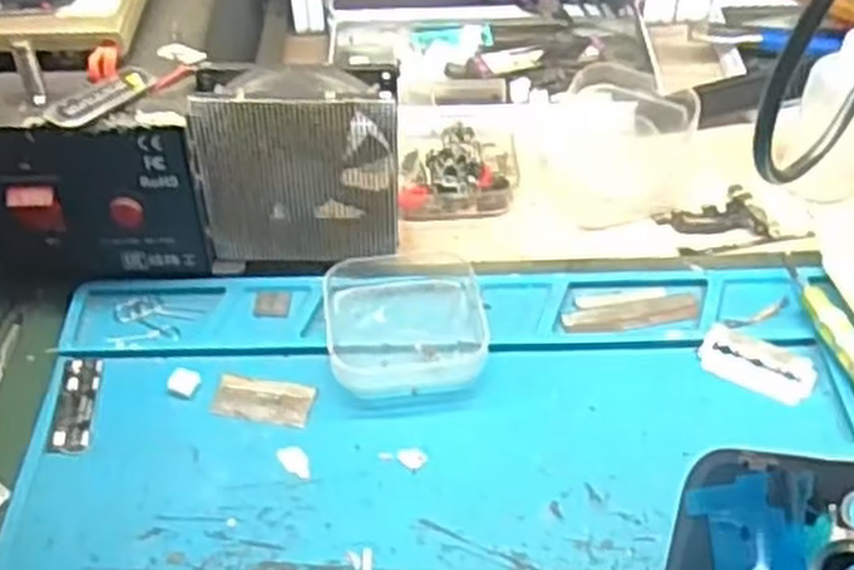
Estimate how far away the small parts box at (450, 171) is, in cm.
46.5
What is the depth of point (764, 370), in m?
0.383
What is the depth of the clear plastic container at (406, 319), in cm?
39.4
